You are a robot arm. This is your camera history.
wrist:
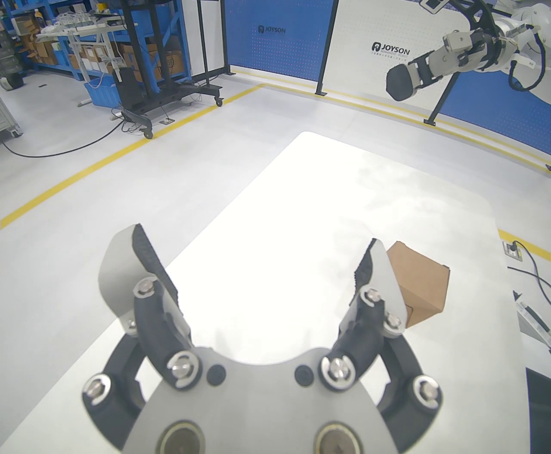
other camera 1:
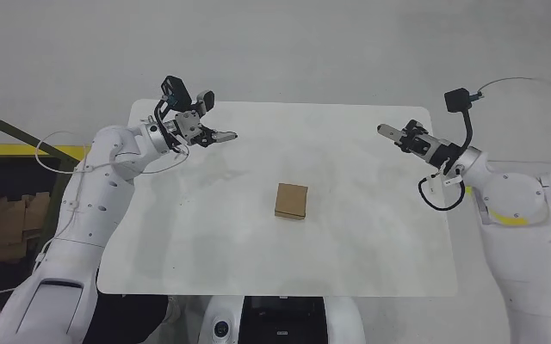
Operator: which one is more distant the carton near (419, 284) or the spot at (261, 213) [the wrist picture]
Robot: The spot at (261, 213)
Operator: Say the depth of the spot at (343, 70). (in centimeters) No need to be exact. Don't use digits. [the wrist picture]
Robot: Two hundred forty-six centimetres
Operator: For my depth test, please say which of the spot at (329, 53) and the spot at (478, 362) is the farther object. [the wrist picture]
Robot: The spot at (329, 53)
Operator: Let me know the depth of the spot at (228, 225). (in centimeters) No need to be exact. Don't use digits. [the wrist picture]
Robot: Forty-one centimetres
